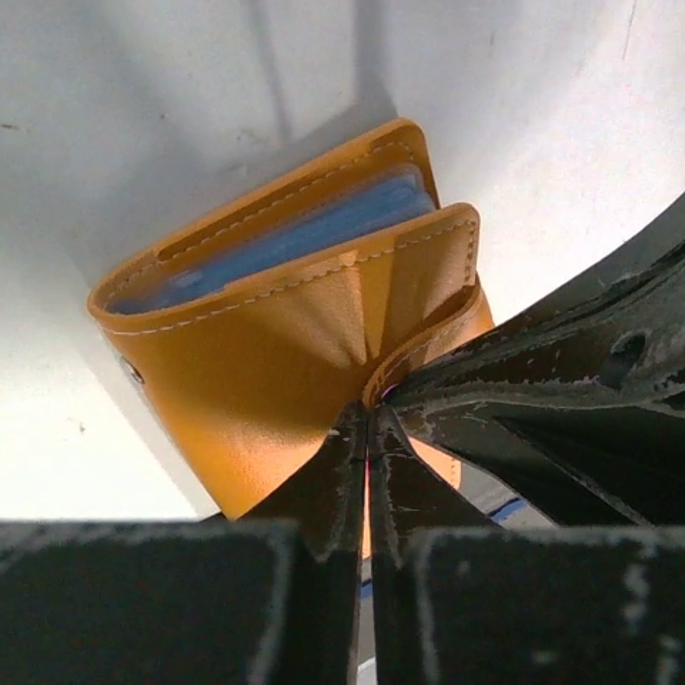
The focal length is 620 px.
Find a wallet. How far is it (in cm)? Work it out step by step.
Position in the image: (267, 317)
Opposite edges: (152, 408), (457, 204)
Size in pixels = sqrt((457 - 152)^2 + (408 - 204)^2) = 367 px
Physical size ≈ 7.4 cm
Depth = focal length * physical size / size in pixels = 620 * 7.4 / 367 = 12.5 cm
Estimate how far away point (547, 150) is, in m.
0.153
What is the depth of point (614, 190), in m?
0.177
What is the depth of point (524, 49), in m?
0.133
